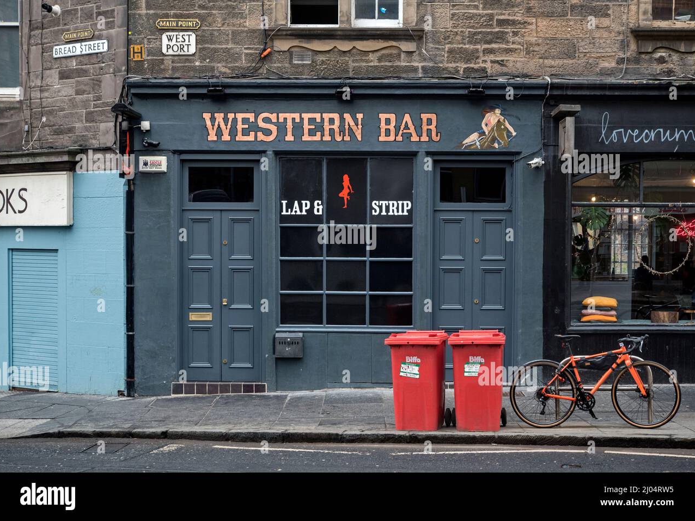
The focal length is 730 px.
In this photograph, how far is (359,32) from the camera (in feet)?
35.6

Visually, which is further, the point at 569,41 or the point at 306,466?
the point at 569,41

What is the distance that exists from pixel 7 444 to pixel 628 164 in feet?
30.7

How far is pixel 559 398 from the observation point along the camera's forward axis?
8588mm

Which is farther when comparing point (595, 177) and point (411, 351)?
point (595, 177)

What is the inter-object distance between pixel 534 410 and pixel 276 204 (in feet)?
15.9

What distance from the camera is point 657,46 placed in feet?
35.8

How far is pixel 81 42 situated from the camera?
1129cm

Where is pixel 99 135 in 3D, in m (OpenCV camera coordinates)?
(-3.80, -1.92, 11.22)

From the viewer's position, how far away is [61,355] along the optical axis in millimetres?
11536

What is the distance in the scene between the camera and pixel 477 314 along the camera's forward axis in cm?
1117

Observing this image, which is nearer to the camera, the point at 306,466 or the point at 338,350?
the point at 306,466

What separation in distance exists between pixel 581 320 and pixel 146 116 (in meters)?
7.29

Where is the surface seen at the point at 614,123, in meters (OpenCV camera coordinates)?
(3.99, -2.05, 10.93)

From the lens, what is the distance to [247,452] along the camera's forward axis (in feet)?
26.2

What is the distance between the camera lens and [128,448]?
826 centimetres

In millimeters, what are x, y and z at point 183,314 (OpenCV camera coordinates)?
(-2505, 834, 11193)

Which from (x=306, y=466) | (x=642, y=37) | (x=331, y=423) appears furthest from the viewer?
(x=642, y=37)

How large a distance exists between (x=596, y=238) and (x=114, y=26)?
798cm

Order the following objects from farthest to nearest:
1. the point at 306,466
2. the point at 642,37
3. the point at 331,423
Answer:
the point at 642,37
the point at 331,423
the point at 306,466

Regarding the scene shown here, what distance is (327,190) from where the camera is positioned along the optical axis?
36.5 feet

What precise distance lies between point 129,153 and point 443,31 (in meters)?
5.04

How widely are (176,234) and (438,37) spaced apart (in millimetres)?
4929
